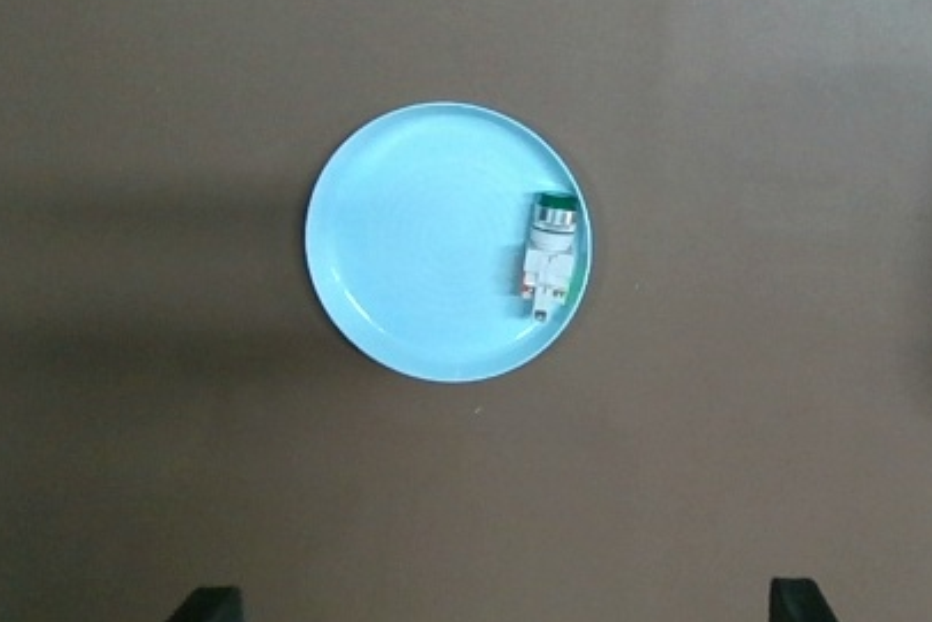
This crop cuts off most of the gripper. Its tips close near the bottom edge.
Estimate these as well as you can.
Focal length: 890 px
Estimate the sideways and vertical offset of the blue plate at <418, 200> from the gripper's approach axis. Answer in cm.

Left: 8.8 centimetres and up: 6.8 centimetres.

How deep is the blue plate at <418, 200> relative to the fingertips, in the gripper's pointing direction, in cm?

Roughly 42.6 centimetres.

